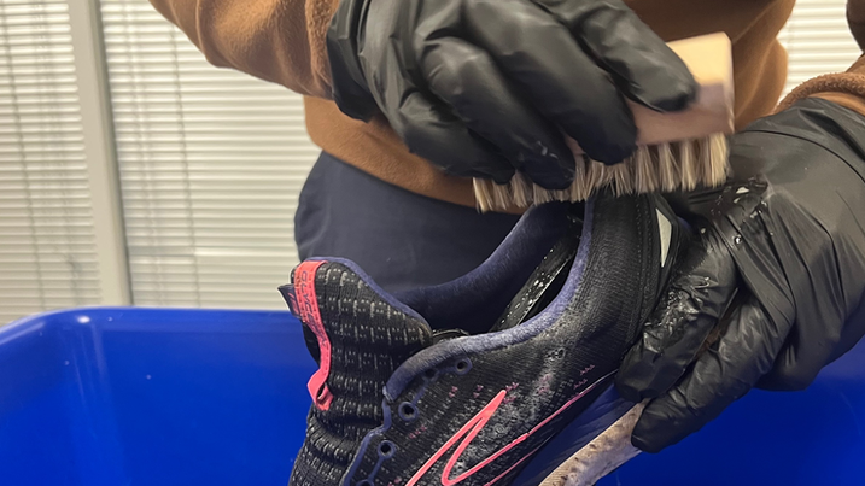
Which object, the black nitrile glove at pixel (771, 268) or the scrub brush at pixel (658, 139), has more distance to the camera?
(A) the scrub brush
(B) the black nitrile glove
(B)
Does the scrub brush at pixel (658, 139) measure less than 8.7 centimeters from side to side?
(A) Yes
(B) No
(A)
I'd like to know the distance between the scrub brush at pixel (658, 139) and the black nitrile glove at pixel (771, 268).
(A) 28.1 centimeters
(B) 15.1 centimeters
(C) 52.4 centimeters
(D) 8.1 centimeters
(D)
